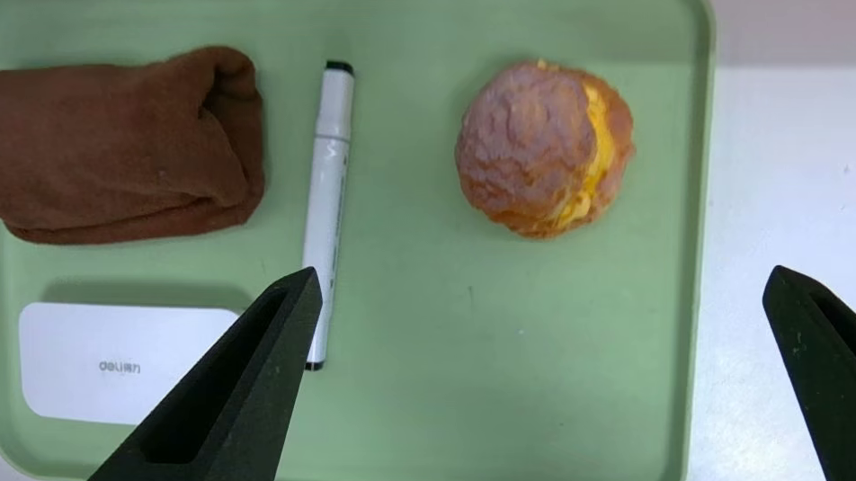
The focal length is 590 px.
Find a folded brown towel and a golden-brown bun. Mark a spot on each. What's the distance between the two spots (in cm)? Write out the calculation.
Folded brown towel: pixel (108, 145), depth ≈ 24.0 cm
Golden-brown bun: pixel (545, 147), depth ≈ 22.4 cm
Difference in the image plane ≈ 18.0 cm
Depth difference = 24.0 − 22.4 = 1.6 cm
Distance = √(difference in the image plane² + depth difference²) = √(18.0² + 1.6²) = 18.1 cm
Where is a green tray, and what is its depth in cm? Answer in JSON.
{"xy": [539, 416], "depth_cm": 29.3}
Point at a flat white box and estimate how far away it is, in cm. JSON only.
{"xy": [116, 360], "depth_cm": 28.6}
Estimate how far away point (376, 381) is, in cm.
30.3
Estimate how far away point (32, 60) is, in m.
0.308
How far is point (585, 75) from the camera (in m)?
0.243
